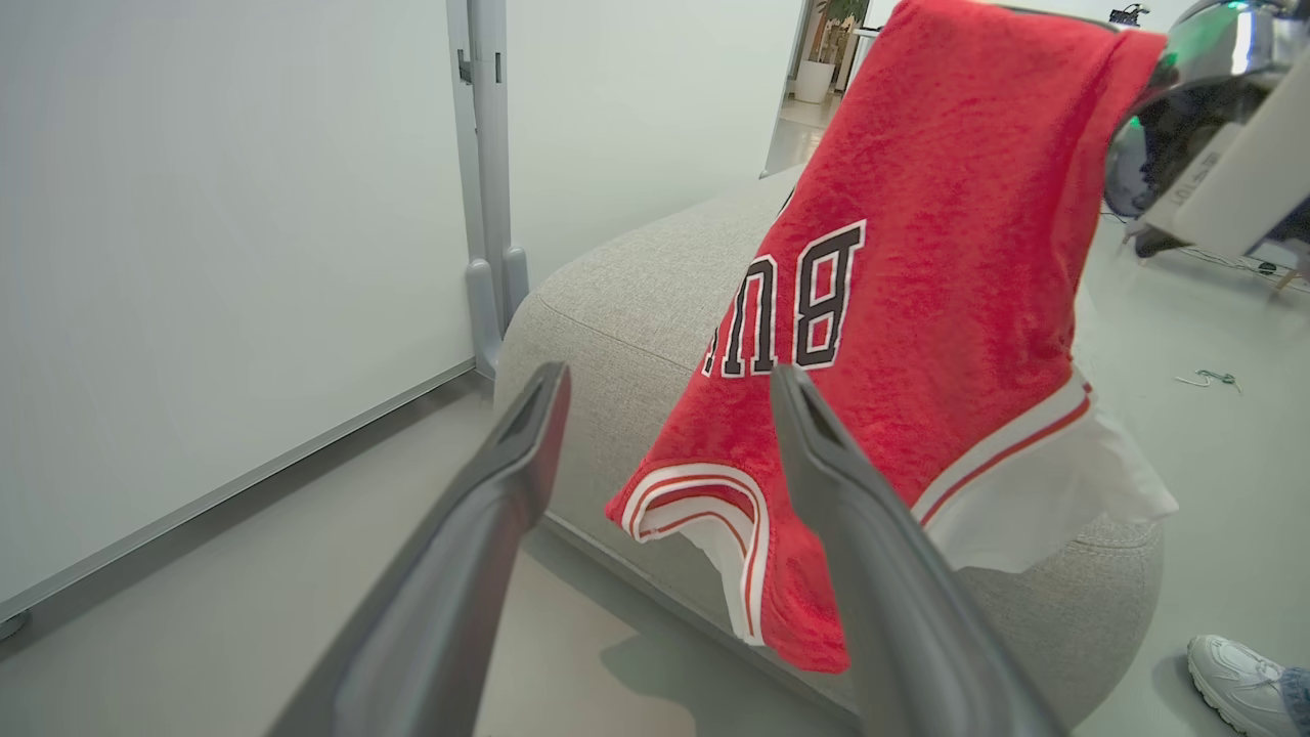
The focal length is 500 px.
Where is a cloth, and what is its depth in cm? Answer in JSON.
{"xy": [912, 279], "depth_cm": 18.9}
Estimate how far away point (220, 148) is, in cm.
42.0
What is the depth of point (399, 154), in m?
0.56
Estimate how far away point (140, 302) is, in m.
0.41
